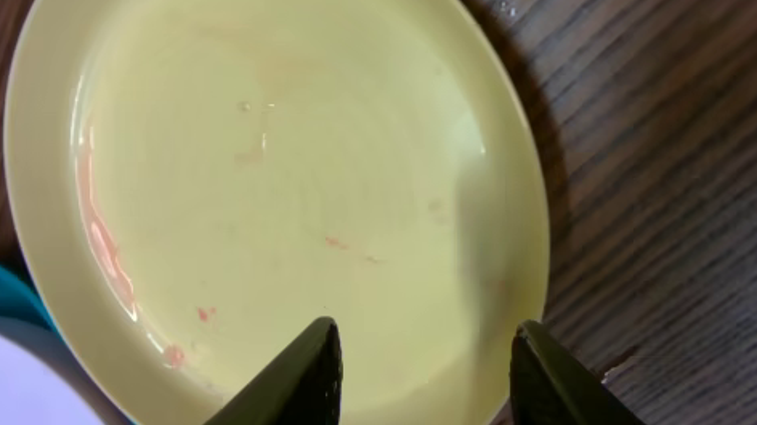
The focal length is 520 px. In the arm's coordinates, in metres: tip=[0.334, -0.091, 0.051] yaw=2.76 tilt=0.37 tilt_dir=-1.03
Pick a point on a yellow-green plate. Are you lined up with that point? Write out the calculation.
Yellow-green plate: pixel (273, 161)
Going straight down, the gripper lands at: (483, 239)
Offset right in the picture: about -0.070 m
Offset up in the picture: about 0.017 m
Picture right, in the arm's axes = (cos(yaw), sin(yaw)) = (cos(2.76), sin(2.76)) = (-0.928, 0.372)
Picture up, in the arm's axes = (-sin(yaw), cos(yaw)) = (-0.372, -0.928)
Move = offset right * picture right + offset up * picture up = -0.070 * (-0.928, 0.372) + 0.017 * (-0.372, -0.928) = (0.059, -0.042) m
Target = tip + move = (0.334, -0.091) + (0.059, -0.042) = (0.393, -0.133) m
Distance to move = sqrt(0.059^2 + (-0.042)^2) = 0.072 m
Lined up (within 0.02 m)? 0.072 >= 0.02, so no
